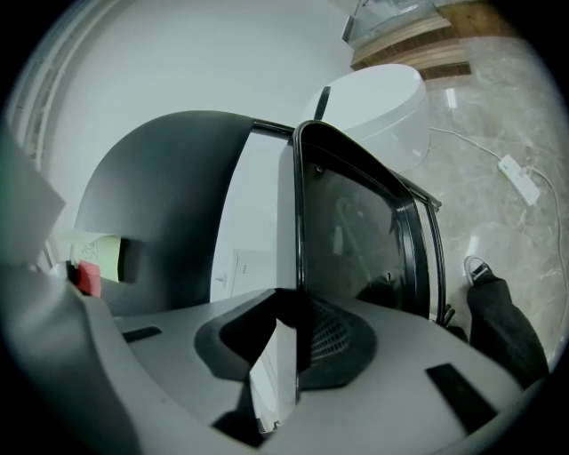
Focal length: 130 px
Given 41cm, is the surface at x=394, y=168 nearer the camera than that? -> No.
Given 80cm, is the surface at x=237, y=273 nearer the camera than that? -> Yes.
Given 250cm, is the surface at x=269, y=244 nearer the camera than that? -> Yes.
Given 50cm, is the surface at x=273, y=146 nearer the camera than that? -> No.
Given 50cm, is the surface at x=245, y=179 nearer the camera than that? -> No.
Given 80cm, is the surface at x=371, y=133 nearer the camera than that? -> Yes.
